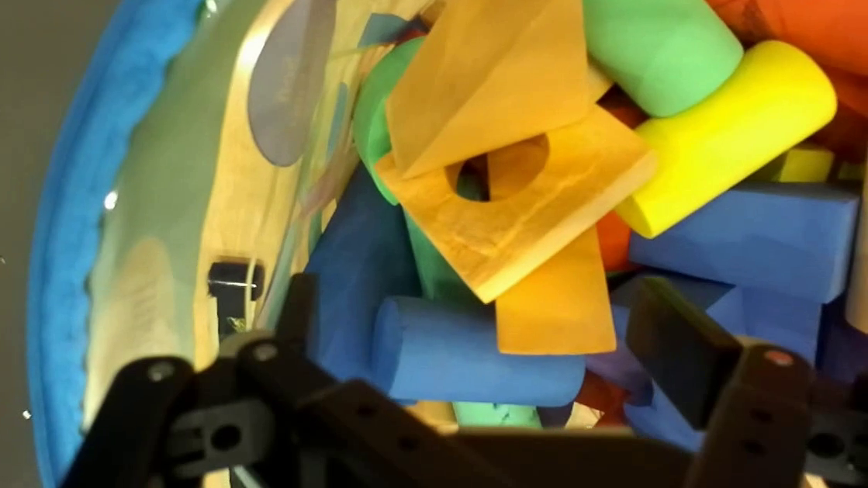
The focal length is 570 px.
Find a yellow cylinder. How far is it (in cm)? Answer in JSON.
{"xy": [714, 142], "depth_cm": 20.7}
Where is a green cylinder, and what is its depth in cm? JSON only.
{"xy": [666, 49], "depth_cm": 19.7}
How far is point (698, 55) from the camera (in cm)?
19.8
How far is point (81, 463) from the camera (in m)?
0.08
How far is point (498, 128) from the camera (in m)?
0.20
